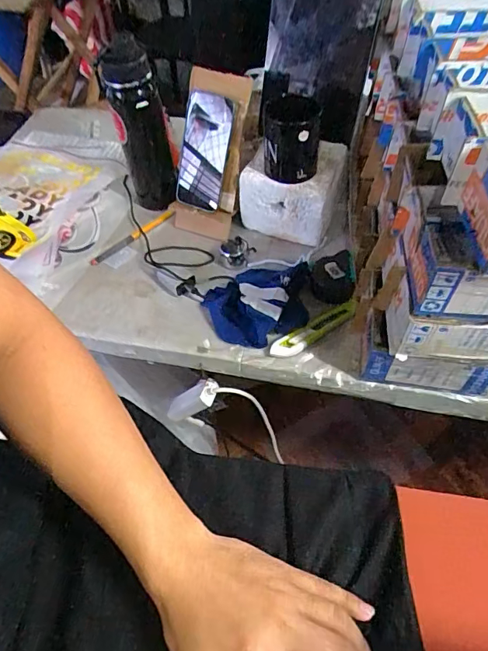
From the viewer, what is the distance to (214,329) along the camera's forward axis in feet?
2.215

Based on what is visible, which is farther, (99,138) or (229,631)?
(99,138)

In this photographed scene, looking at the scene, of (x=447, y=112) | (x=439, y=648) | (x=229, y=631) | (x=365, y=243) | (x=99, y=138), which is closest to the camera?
(x=229, y=631)

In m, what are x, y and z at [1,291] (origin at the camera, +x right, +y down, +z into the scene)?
(-0.165, -0.023, 0.308)

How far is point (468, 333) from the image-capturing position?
0.474 meters

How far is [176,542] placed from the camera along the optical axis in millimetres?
321

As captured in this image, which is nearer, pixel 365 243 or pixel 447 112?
pixel 447 112

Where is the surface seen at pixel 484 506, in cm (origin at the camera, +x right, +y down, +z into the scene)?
(20.1, 15.1, 37.8)

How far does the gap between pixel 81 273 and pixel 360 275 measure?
44.9 centimetres

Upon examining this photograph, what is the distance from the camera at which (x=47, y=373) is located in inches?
12.76

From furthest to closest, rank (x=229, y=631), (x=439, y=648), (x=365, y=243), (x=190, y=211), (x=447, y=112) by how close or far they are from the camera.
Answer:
(x=190, y=211), (x=365, y=243), (x=447, y=112), (x=439, y=648), (x=229, y=631)

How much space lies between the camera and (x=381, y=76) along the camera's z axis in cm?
69.8

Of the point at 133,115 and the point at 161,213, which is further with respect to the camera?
the point at 161,213

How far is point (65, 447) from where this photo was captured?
12.69 inches

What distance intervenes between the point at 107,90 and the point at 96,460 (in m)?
0.586

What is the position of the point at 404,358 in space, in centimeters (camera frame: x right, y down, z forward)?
(18.6, 3.8, 52.3)

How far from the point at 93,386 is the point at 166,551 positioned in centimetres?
12.9

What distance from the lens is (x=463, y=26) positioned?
549 millimetres

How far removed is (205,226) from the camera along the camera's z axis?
2.526ft

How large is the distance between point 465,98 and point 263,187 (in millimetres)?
340

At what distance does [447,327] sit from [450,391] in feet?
0.484

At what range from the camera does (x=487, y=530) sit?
1.198ft

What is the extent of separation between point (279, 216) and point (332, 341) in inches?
9.43
